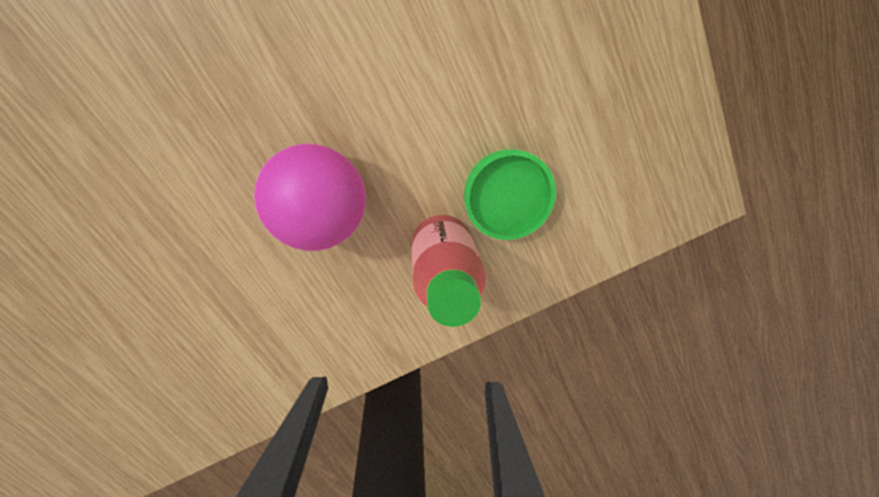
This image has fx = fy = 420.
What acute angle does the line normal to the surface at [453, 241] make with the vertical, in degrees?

90

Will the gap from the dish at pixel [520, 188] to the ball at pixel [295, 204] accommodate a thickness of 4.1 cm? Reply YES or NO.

YES

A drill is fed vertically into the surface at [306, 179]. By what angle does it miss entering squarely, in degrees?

35

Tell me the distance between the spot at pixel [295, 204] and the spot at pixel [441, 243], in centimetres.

8.7

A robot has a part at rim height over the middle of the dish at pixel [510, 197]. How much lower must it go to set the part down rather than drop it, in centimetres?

1.0

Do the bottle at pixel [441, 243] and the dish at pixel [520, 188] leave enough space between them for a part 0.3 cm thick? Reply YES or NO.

YES

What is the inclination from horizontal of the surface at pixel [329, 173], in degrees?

51

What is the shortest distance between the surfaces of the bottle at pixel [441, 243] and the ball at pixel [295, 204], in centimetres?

4.0

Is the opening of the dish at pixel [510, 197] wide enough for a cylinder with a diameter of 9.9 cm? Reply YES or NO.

NO

